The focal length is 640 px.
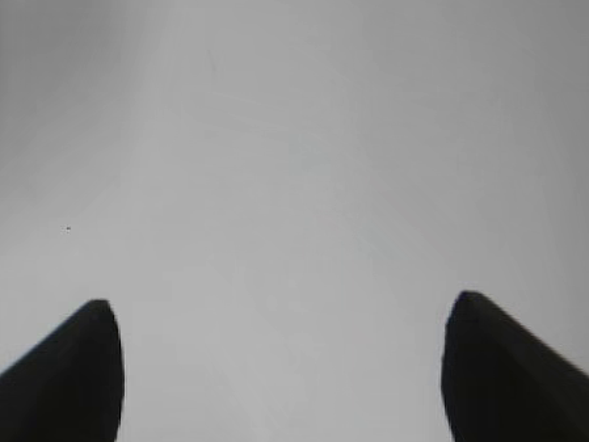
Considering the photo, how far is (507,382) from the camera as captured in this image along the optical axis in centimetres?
9.3

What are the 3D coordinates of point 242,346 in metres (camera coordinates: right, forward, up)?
(-0.027, 0.328, -0.064)

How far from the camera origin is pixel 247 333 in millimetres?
328

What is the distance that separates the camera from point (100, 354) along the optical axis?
10.7 cm

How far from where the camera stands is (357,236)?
0.328 meters

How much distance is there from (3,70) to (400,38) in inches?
7.87

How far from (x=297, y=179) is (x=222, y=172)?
3.8cm

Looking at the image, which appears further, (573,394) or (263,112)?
(263,112)

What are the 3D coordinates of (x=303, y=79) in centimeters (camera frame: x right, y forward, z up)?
(0.5, 32.5, 7.2)

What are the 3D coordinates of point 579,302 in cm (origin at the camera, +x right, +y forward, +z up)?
(14.4, 33.0, -4.1)

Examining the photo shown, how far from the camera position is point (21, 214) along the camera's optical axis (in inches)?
12.81

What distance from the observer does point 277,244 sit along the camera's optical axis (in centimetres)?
32.7

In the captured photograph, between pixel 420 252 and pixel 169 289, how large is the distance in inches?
5.07

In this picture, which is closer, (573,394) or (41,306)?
(573,394)

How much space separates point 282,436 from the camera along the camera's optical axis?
1.080 ft

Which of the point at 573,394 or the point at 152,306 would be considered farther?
the point at 152,306

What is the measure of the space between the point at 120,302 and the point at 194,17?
148 millimetres

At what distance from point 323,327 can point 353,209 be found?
0.062 meters

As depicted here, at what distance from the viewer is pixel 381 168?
1.072ft

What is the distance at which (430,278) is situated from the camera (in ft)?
1.078

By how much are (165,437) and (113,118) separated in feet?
0.537
